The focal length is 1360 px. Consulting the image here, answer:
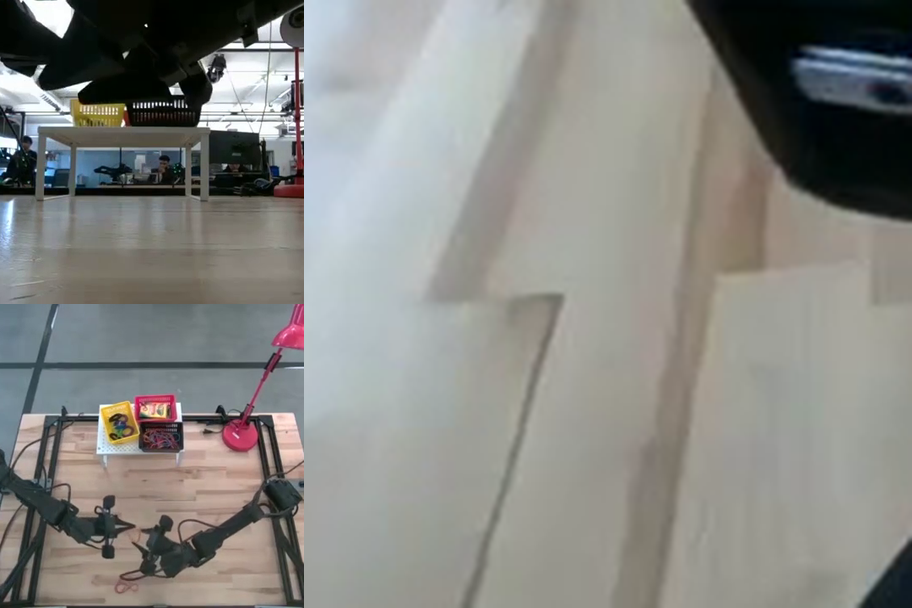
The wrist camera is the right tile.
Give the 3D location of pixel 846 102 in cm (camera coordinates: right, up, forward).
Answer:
(3.3, 2.8, 18.7)

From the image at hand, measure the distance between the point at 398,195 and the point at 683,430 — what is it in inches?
6.42

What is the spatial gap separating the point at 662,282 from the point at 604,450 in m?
0.064

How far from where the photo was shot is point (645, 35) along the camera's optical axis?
501 millimetres

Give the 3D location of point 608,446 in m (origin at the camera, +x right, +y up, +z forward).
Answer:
(0.001, -0.035, 0.342)

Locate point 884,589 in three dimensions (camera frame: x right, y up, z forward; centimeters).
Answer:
(1.8, -1.9, 8.7)

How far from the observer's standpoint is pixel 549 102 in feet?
1.580

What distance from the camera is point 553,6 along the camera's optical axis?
53.8 centimetres

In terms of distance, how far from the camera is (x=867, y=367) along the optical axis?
0.337 m

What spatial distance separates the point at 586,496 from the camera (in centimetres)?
33.1

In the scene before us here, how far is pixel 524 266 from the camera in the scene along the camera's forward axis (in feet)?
1.347

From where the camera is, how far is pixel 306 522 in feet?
1.161

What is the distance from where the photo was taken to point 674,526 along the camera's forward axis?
0.315 meters

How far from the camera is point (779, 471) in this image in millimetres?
318

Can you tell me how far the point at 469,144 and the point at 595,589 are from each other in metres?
0.206
